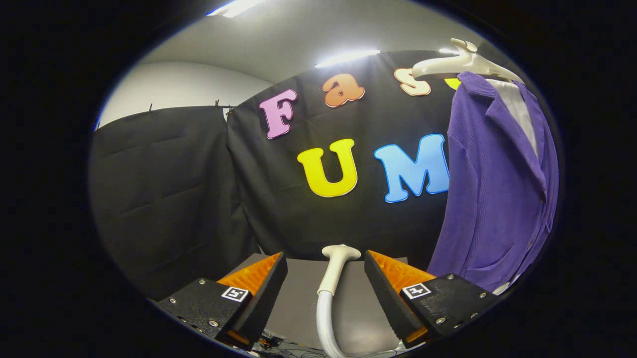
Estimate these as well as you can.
> So how far away from us is the spot at pixel x=430, y=136 in this picture?
A. 12.8 cm
B. 5.8 cm
C. 27.9 cm
D. 61.0 cm
D. 61.0 cm
> depth of the spot at pixel x=274, y=227
A. 58.0 cm
B. 95.1 cm
C. 155.7 cm
D. 35.4 cm
B. 95.1 cm
> Between the spot at pixel x=341, y=164 and the spot at pixel x=201, y=96, what's closest to the camera?
A. the spot at pixel x=341, y=164
B. the spot at pixel x=201, y=96
A. the spot at pixel x=341, y=164
> does the camera sit more than 40 cm from the spot at pixel x=349, y=68
A. No
B. Yes
B. Yes
> Let me know the depth of the spot at pixel x=305, y=150.
A. 154.2 cm
B. 50.5 cm
C. 88.3 cm
C. 88.3 cm
> is the black cloth booth wall at pixel x=199, y=189 closer than 30 cm to the camera
A. No
B. Yes
A. No
> Estimate, in the real 3D scene, the distance from the spot at pixel x=201, y=96 to the black cloth booth wall at pixel x=199, y=189.
A. 199.5 cm
B. 65.2 cm
C. 37.3 cm
D. 114.1 cm
D. 114.1 cm
